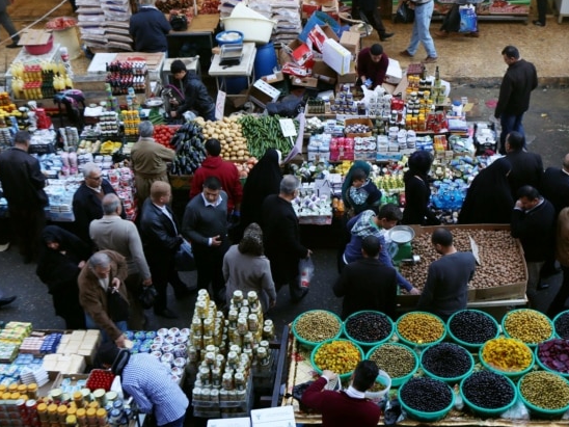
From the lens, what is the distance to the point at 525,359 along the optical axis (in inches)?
248

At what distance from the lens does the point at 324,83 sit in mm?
12149

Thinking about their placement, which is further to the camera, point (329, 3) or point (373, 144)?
point (329, 3)

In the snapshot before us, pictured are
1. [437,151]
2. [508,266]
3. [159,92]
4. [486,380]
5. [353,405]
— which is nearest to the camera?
[353,405]

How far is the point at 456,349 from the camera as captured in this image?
20.9 ft

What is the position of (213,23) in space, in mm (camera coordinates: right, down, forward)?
(-1307, -3501, 13329)

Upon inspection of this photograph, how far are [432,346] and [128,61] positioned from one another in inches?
298

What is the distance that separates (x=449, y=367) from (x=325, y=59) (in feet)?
22.7

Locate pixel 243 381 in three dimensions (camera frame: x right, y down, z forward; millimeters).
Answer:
(-350, 1438, 6138)

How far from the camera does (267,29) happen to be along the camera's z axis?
12.5 meters

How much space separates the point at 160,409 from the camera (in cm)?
602

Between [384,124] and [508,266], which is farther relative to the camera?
[384,124]

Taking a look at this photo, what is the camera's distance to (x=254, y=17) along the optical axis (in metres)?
12.5

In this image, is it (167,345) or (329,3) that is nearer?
(167,345)

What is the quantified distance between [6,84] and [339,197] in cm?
601

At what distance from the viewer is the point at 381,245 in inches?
277

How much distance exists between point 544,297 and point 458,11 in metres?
7.73

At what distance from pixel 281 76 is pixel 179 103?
180 centimetres

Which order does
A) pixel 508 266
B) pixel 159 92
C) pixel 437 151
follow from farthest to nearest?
1. pixel 159 92
2. pixel 437 151
3. pixel 508 266

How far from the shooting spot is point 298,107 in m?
10.9

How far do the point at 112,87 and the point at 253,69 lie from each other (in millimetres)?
2639

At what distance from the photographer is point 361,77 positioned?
11729mm

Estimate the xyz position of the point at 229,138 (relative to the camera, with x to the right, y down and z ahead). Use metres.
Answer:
(-0.76, -1.04, 10.09)
